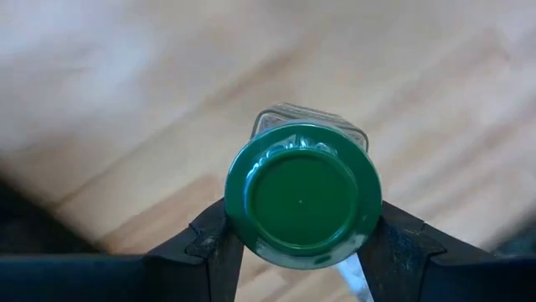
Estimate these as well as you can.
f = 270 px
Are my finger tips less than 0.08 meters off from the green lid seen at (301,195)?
Yes.
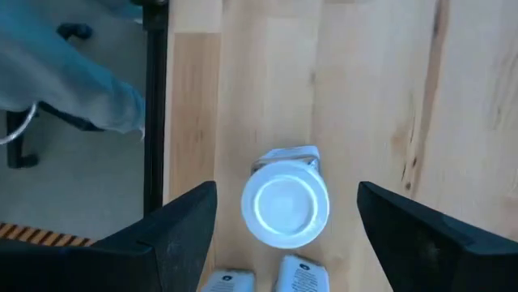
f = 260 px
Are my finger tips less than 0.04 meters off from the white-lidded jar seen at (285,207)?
Yes.
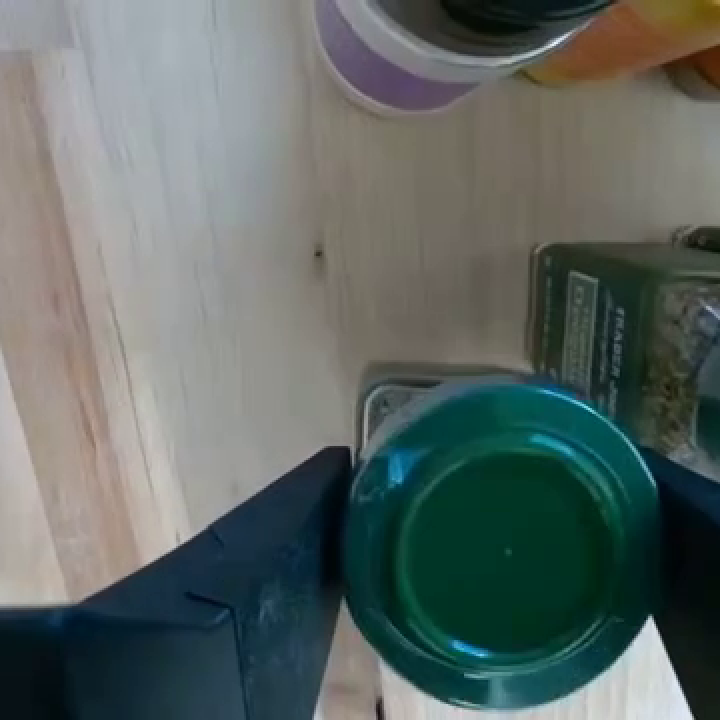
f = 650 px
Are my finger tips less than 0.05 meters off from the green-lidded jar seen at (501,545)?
Yes.
